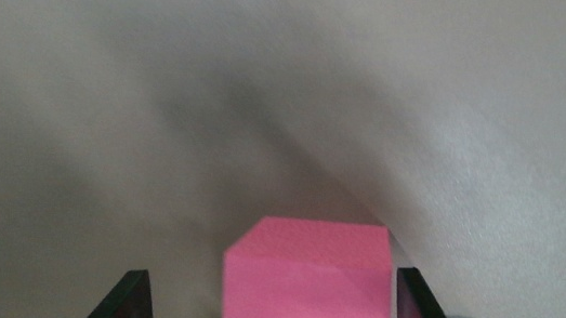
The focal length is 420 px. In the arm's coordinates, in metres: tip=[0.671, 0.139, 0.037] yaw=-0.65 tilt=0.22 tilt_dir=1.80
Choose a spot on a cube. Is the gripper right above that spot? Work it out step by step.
Cube: at (305, 305)
Going straight down, the gripper lands at: (274, 275)
Error right in the picture ~ 0.015 m
Error up in the picture ~ -0.004 m
Picture right, in the arm's axes = (cos(yaw), sin(yaw)) = (cos(-0.65), sin(-0.65)) = (0.796, -0.605)
Picture up, in the arm's axes = (-sin(yaw), cos(yaw)) = (0.605, 0.796)
Move = error right * picture right + error up * picture up = 0.015 * (0.796, -0.605) + (-0.004) * (0.605, 0.796) = (0.010, -0.012) m
Target = tip + move = (0.671, 0.139) + (0.010, -0.012) = (0.681, 0.127) m
Length of the move = sqrt(0.010**2 + (-0.012)**2) = 0.016 m
Lined up (within 0.02 m)? 0.016 < 0.02, so yes
